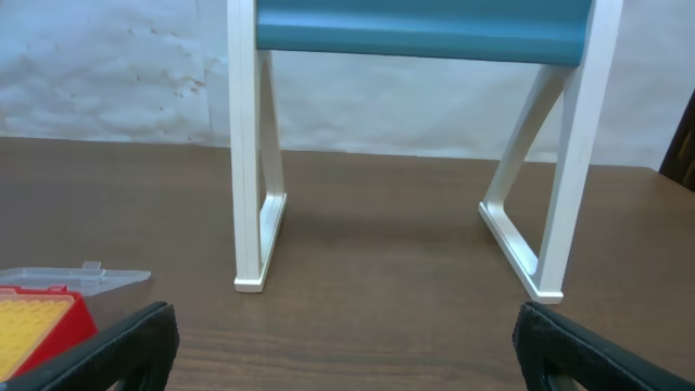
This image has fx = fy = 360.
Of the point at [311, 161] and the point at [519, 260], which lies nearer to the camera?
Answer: The point at [519, 260].
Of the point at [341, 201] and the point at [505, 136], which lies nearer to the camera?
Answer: The point at [341, 201].
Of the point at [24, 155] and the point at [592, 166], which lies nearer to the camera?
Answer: The point at [24, 155].
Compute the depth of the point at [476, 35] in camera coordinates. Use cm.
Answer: 28.1 cm.
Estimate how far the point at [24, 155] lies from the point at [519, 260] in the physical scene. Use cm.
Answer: 72.7 cm.
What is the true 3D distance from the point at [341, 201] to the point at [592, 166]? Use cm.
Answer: 48.2 cm.
